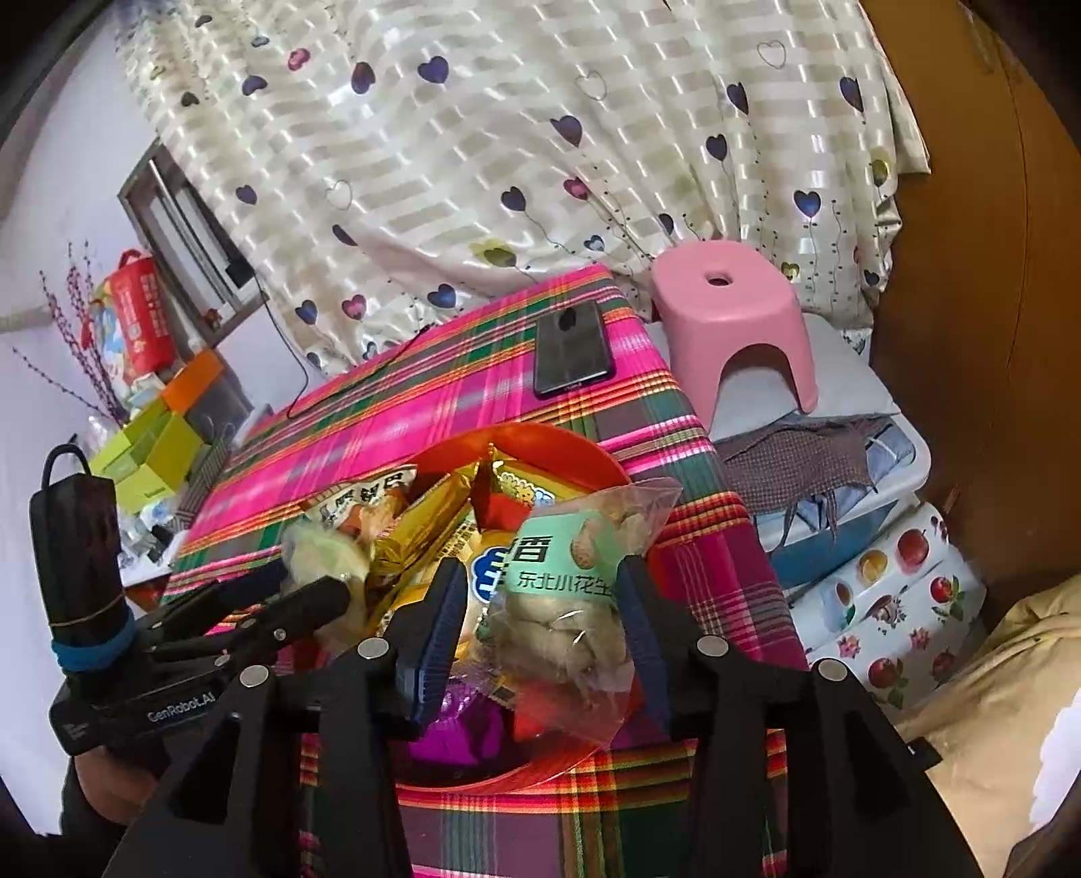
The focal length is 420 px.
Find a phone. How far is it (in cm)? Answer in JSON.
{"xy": [572, 352], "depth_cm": 39.2}
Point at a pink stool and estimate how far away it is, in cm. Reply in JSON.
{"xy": [722, 300], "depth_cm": 47.5}
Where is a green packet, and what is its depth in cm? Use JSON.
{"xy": [568, 556], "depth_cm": 13.0}
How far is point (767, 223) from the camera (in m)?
0.581
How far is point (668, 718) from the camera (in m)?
0.064
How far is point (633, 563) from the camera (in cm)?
11.1
